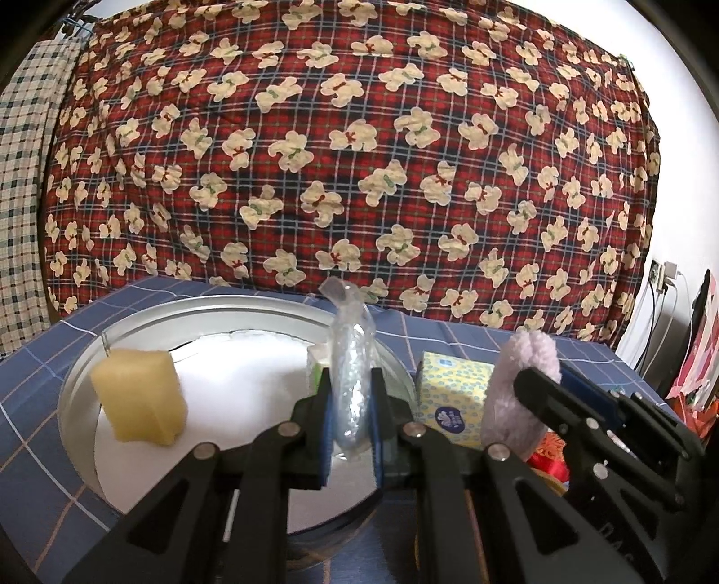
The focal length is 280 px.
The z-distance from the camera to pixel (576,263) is 46cm.
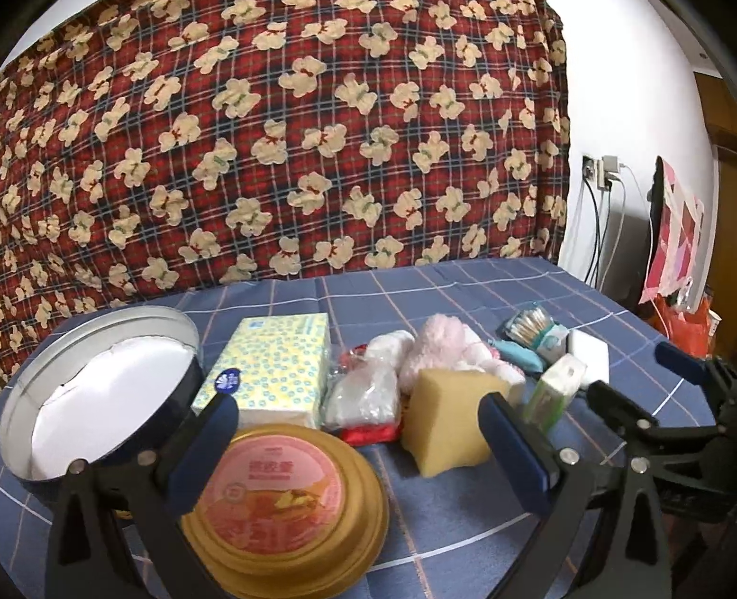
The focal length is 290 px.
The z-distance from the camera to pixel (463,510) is 15cm.
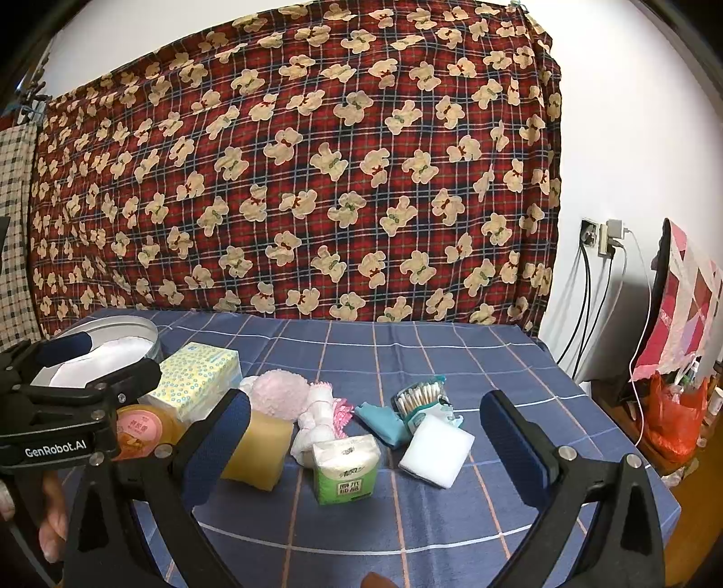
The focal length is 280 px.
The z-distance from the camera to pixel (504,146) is 48cm.
